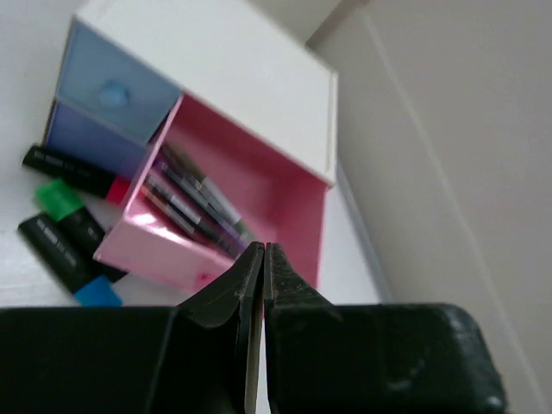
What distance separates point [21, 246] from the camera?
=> ~27.5 centimetres
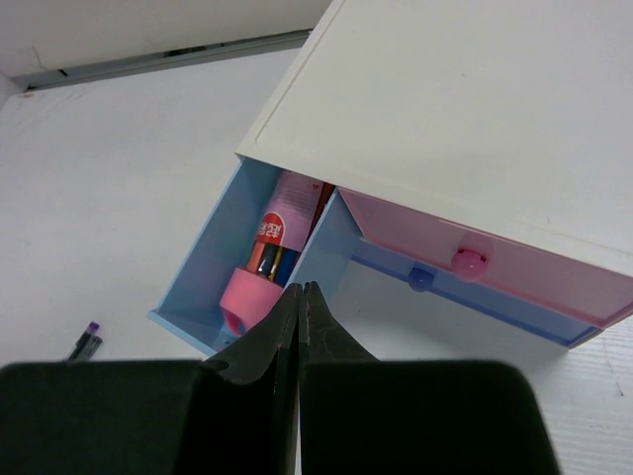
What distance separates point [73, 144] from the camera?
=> ~59.8 centimetres
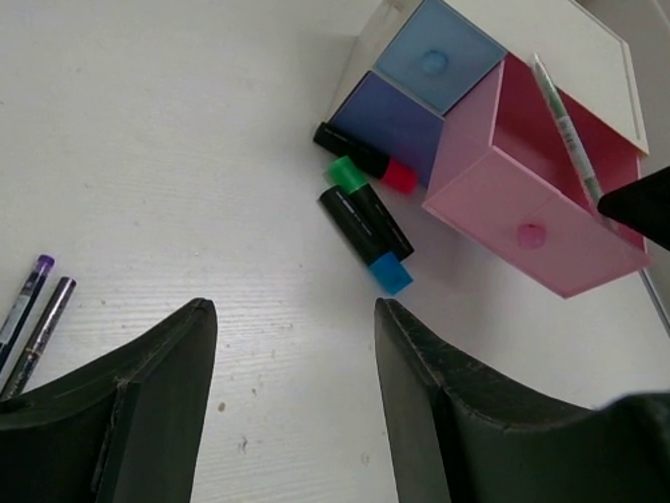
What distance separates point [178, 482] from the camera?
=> ~10.7 centimetres
